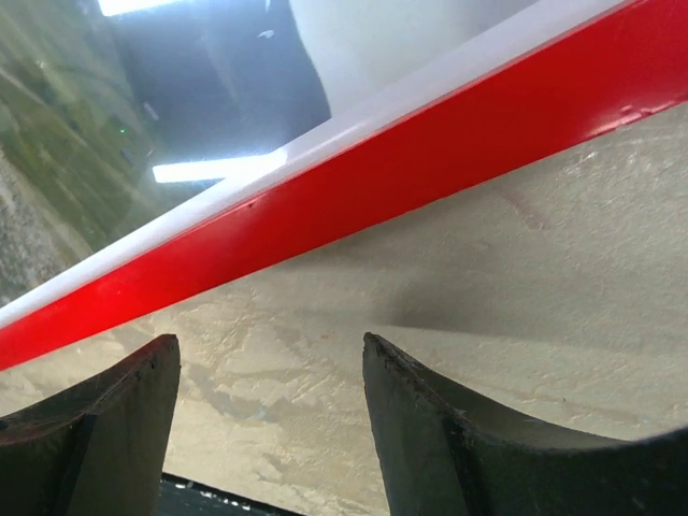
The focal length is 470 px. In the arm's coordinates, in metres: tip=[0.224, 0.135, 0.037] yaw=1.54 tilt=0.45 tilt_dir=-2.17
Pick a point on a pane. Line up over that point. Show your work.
Pane: pixel (11, 112)
Going straight down, the gripper lands at: (296, 302)
Gap right in the image: about -0.104 m
Gap up in the image: about 0.060 m
Image right, in the arm's axes = (cos(yaw), sin(yaw)) = (cos(1.54), sin(1.54)) = (0.031, 1.000)
Image up, in the arm's axes = (-sin(yaw), cos(yaw)) = (-1.000, 0.031)
Move = gap right * image right + gap up * image up = -0.104 * (0.031, 1.000) + 0.060 * (-1.000, 0.031) = (-0.063, -0.102) m
Goal = tip + move = (0.224, 0.135) + (-0.063, -0.102) = (0.161, 0.033) m
Length of the move = sqrt((-0.063)^2 + (-0.102)^2) = 0.120 m
Lined up to begin with (within 0.02 m)? 0.120 >= 0.02, so no
